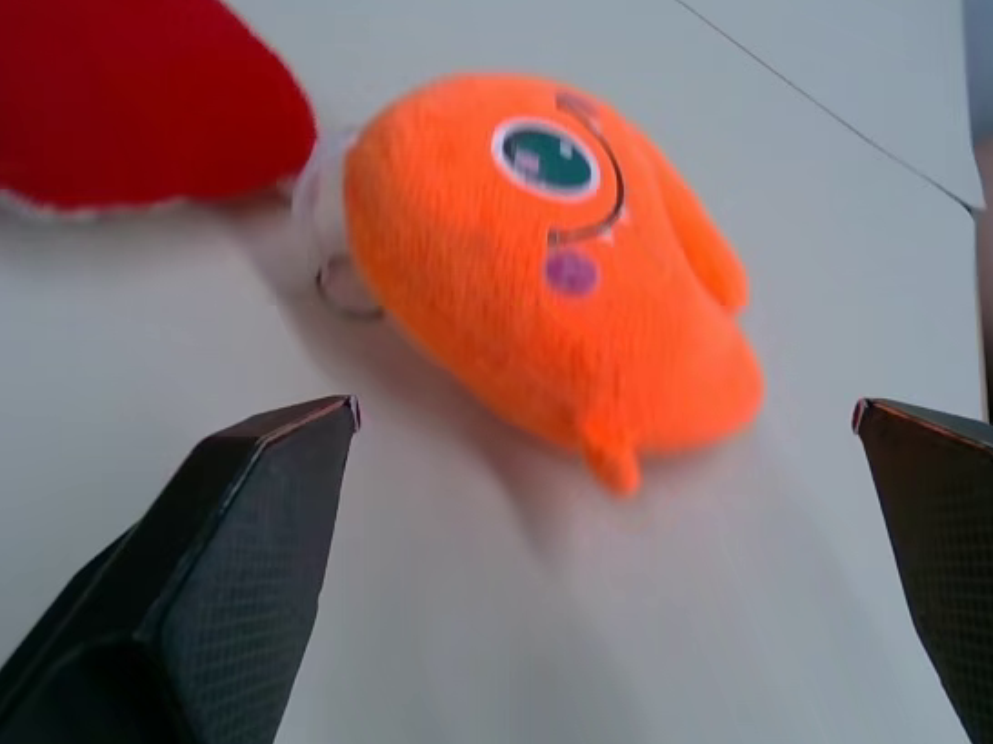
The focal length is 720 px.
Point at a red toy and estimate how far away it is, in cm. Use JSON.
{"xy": [113, 66], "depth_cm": 14.1}
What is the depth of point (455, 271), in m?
0.14
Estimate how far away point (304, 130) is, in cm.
16.7
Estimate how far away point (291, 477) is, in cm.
7.9
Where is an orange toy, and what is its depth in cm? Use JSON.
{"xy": [530, 266], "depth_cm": 13.7}
